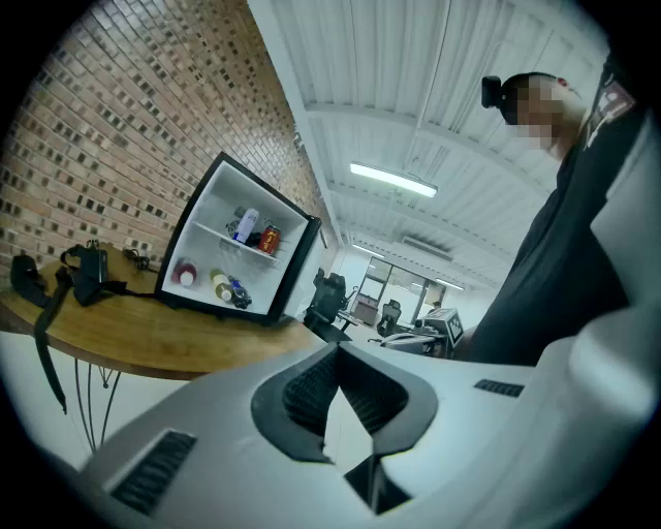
Which one is less deep in the scene, the spot at <355, 255> or the fridge at pixel <240, 253>? The fridge at pixel <240, 253>.
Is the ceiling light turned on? Yes, it is.
What is the depth value of the spot at <332, 155>? Approximately 2.52 metres.
Need depth of the spot at <436, 183> from the camera. Approximately 2.10 metres.
How much is the distance from the spot at <438, 196> to the fridge at pixel <240, 253>? Approximately 3.08 metres.
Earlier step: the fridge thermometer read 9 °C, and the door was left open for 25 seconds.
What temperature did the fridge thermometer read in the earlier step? The fridge thermometer read 9 °C.
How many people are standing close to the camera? One person
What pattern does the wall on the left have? Small rectangular tiles, like brickwork
